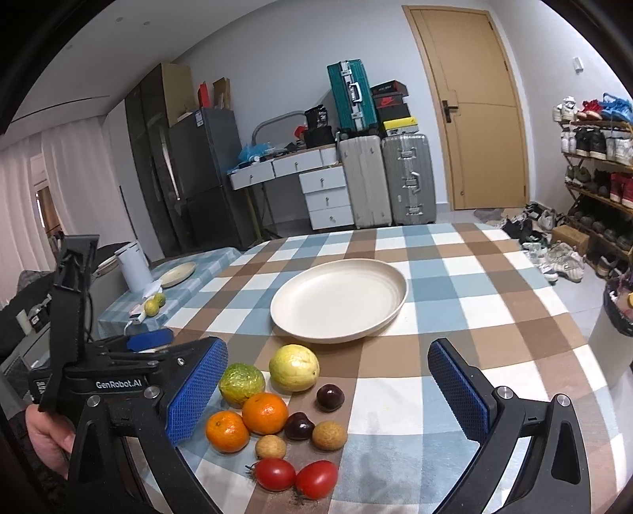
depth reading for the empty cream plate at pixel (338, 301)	36.2cm
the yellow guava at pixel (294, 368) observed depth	21.3cm
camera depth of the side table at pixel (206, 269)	91.0cm
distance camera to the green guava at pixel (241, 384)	20.5cm
